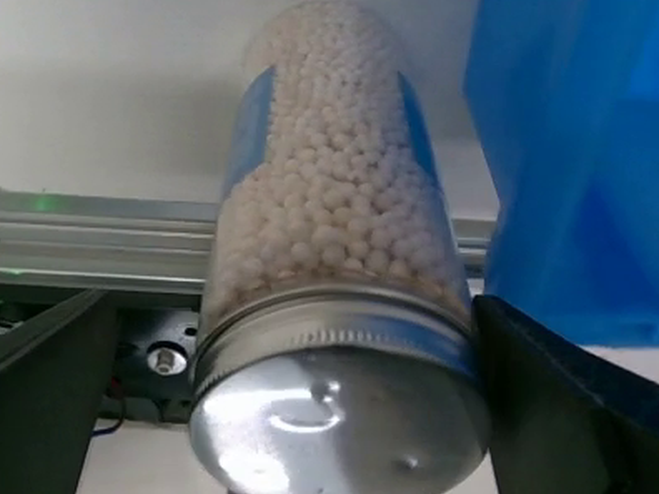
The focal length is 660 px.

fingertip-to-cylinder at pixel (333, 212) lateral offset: 10 mm right.
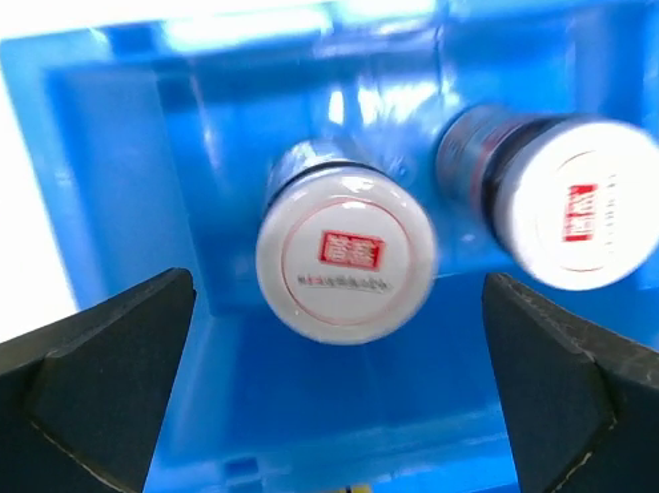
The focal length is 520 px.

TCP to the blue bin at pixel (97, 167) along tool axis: 35 mm.
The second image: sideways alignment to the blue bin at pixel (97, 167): 75 mm left.
